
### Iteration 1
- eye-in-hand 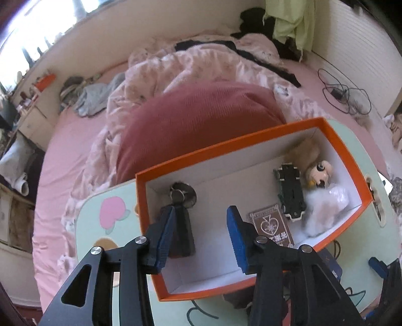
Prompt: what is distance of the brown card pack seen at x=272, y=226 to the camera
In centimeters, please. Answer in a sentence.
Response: Its depth is about 14.4 centimetres.

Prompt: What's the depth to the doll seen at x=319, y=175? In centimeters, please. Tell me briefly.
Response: 14.7 centimetres or so.

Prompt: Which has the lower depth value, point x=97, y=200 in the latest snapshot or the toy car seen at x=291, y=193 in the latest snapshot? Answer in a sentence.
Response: The toy car seen at x=291, y=193 in the latest snapshot is nearer the lens.


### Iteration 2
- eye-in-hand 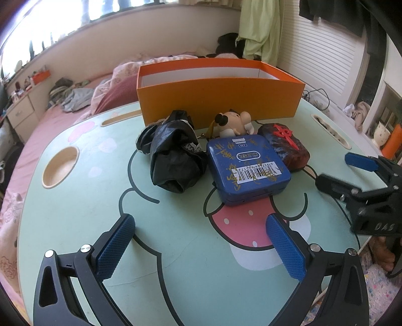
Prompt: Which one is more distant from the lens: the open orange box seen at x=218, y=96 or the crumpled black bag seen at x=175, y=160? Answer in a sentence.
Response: It would be the open orange box.

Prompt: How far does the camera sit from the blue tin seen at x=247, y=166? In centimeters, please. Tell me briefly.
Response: Approximately 12.2 centimetres.

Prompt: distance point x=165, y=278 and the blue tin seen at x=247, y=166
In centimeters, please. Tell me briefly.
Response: Straight line: 10.5 centimetres.

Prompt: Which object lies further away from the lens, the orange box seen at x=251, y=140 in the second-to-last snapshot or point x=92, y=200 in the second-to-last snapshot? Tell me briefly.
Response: Point x=92, y=200 in the second-to-last snapshot, I'd say.

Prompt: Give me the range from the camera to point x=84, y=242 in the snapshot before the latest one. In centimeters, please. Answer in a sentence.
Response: It's about 18.9 centimetres away.

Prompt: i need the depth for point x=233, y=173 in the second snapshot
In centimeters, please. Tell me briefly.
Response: 11.9 centimetres or so.

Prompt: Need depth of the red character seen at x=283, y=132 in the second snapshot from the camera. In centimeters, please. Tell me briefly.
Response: Depth: 14.5 centimetres.

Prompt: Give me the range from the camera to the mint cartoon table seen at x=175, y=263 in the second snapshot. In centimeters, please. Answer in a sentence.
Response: Its depth is about 9.4 centimetres.

